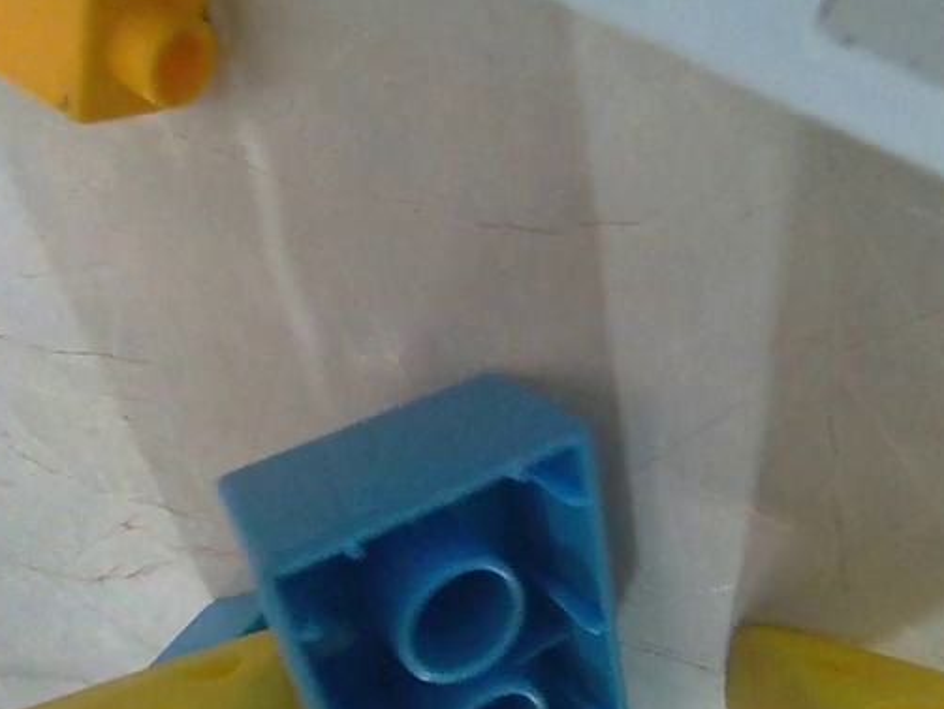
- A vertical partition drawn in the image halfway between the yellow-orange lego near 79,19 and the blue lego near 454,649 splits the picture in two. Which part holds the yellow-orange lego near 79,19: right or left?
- Left
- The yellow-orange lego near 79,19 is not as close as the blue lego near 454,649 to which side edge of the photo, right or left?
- Right
